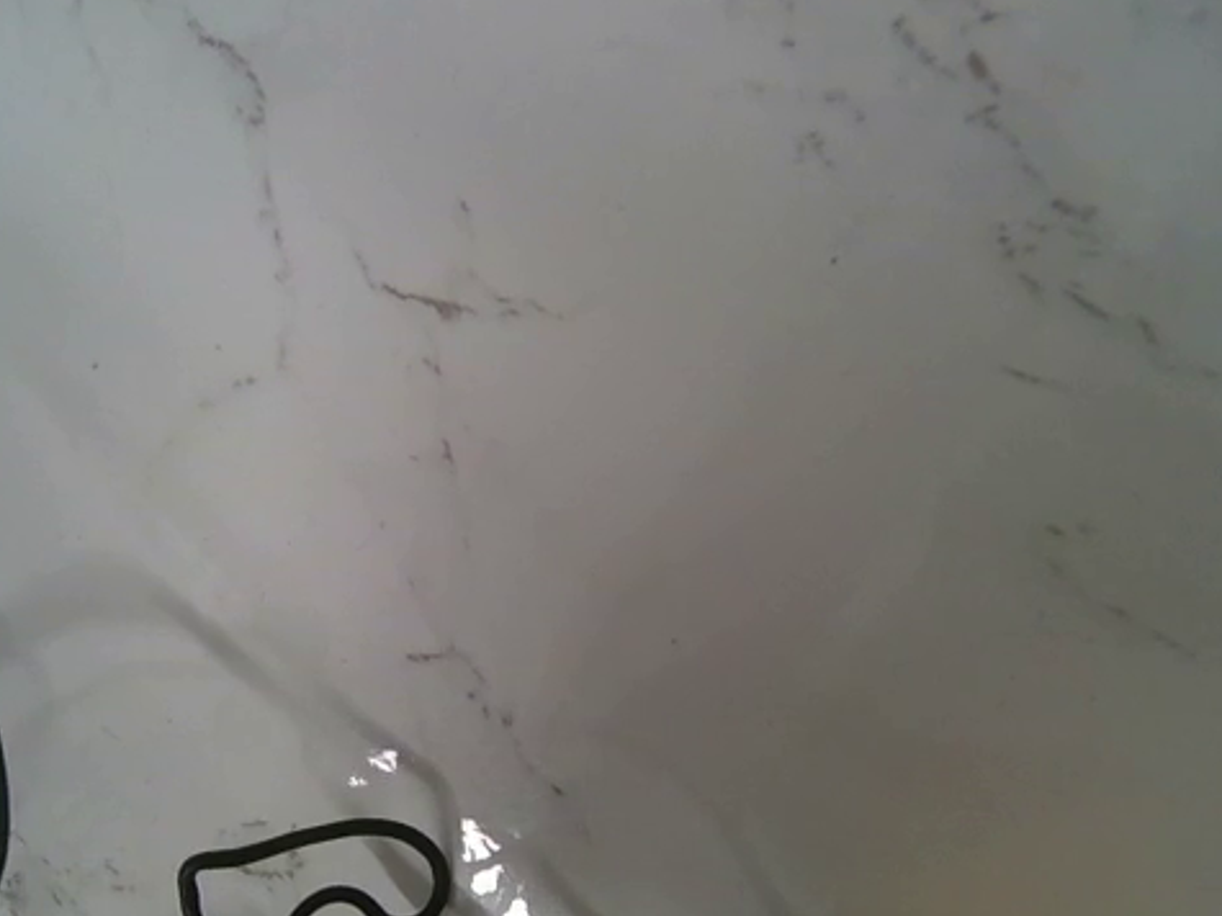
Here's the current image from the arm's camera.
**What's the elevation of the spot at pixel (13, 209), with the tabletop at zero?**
0.0 inches

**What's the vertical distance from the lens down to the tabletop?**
3.8 inches

